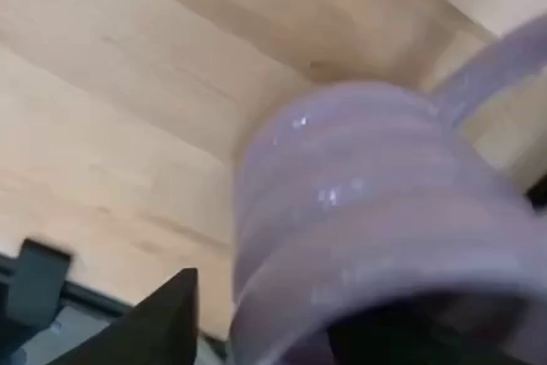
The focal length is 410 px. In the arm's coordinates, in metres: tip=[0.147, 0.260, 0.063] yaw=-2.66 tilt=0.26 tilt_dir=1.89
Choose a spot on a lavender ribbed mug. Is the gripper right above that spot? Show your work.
Lavender ribbed mug: pixel (419, 223)
Spot straight below the gripper: (266, 282)
Error right in the image ≈ 0.026 m
Error up in the image ≈ 0.034 m
Image right, in the arm's axes = (cos(yaw), sin(yaw)) = (cos(-2.66), sin(-2.66)) = (-0.886, -0.463)
Image up, in the arm's axes = (-sin(yaw), cos(yaw)) = (0.463, -0.886)
Move = error right × image right + error up × image up = 0.026 × (-0.886, -0.463) + 0.034 × (0.463, -0.886) = (-0.007, -0.042) m
New position = tip + move = (0.147, 0.260) + (-0.007, -0.042) = (0.140, 0.218) m
Distance to move = √((-0.007)² + (-0.042)²) = 0.043 m
Lined up (within 0.02 m)? 0.043 ≥ 0.02, so no
